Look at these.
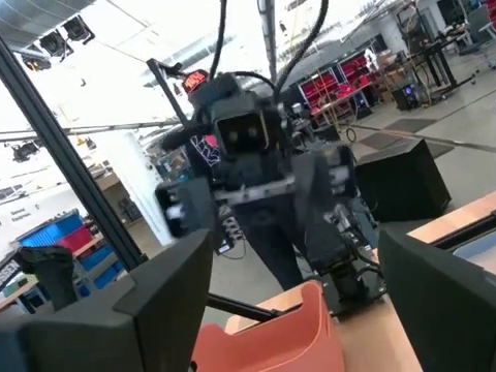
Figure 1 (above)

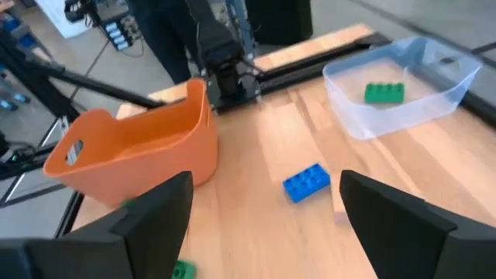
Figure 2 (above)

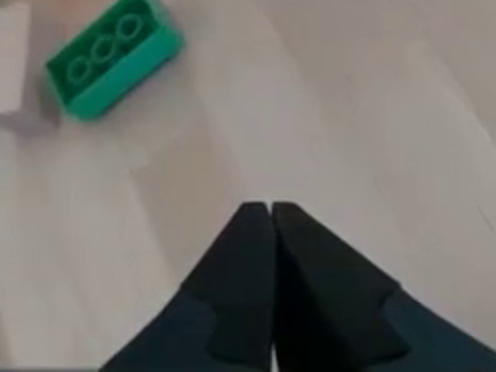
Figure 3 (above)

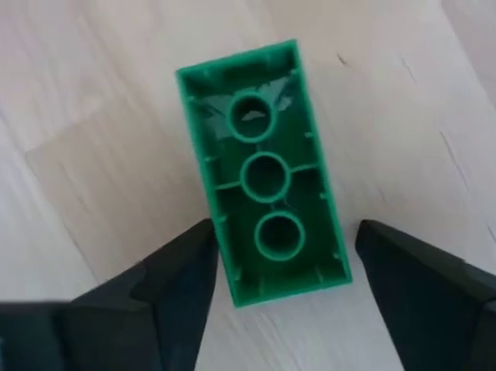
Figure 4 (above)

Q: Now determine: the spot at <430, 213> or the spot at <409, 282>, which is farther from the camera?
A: the spot at <430, 213>
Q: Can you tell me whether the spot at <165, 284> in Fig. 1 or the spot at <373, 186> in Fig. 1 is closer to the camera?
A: the spot at <165, 284> in Fig. 1
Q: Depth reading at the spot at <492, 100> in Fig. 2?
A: 0.4 m
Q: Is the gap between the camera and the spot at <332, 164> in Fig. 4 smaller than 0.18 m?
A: yep
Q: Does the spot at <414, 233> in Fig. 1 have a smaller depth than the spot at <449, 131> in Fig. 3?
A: nope
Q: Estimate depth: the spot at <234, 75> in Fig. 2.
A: 0.5 m
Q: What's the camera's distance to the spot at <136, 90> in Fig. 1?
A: 4.9 m
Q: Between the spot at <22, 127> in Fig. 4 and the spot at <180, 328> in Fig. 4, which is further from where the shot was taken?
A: the spot at <22, 127> in Fig. 4
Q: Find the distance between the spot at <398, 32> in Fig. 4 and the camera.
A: 0.1 m
